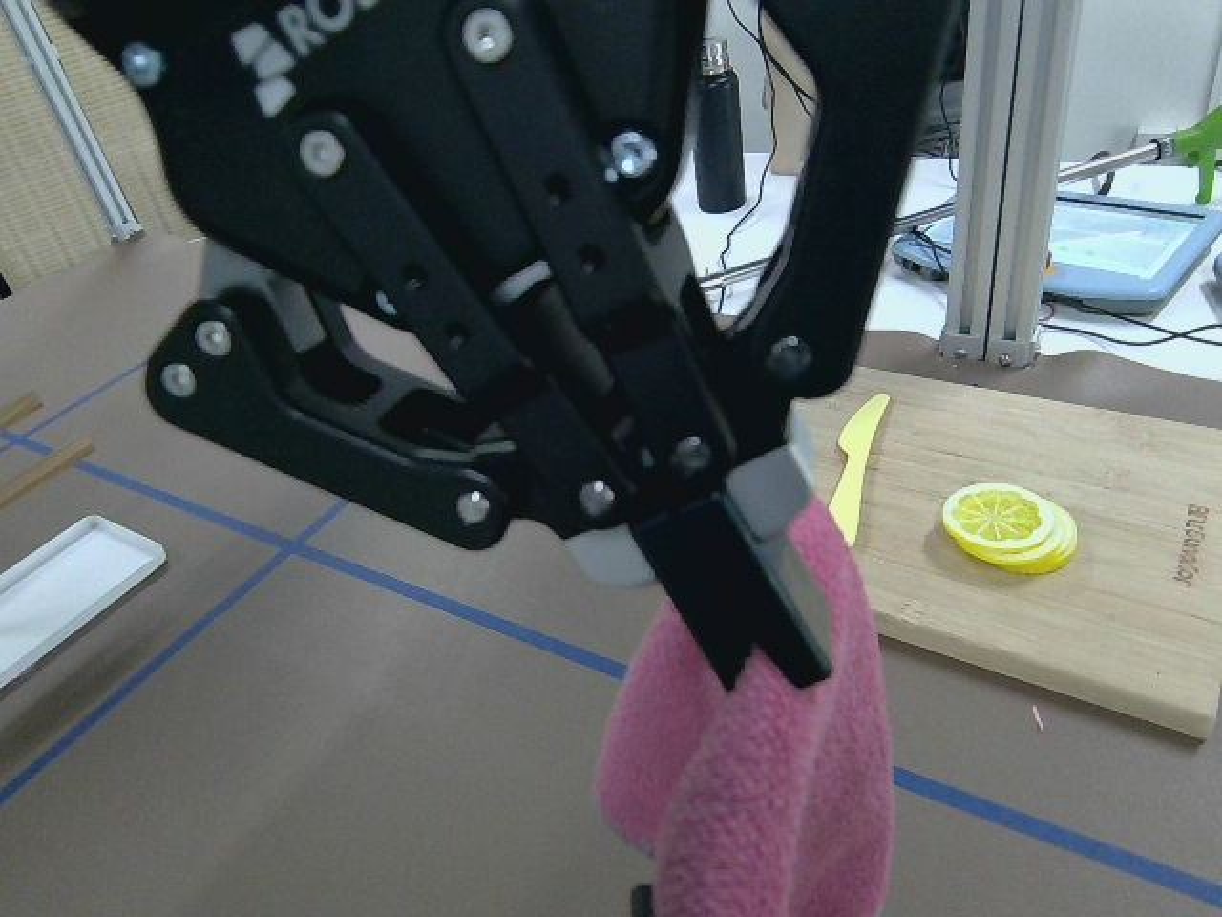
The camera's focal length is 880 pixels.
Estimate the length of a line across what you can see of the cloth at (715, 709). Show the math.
Actual span ≈ 5.7 cm
Endpoints: (613, 709), (884, 709)
Span in the image = 884 - 613 = 271 px
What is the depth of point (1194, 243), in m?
0.945
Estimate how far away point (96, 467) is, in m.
0.787
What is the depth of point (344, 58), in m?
0.107
